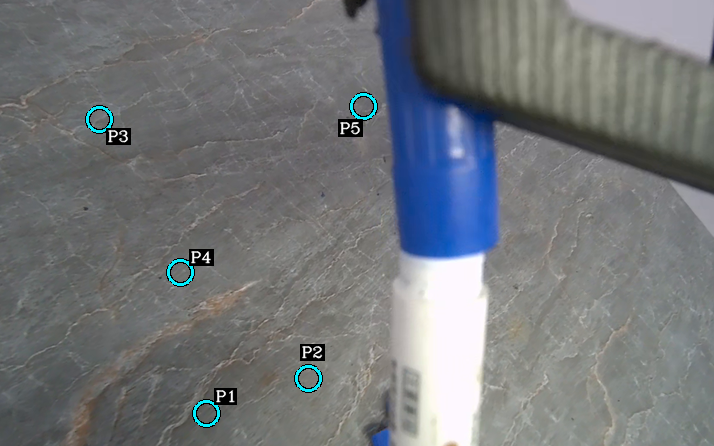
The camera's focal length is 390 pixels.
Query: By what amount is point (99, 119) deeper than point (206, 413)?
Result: About 7.2 centimetres
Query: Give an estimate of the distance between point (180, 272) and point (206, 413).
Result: About 7.6 centimetres
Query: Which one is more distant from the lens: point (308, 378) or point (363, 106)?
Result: Point (363, 106)
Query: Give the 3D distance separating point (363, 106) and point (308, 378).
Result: About 22.1 centimetres
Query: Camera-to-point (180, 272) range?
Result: About 24.2 centimetres
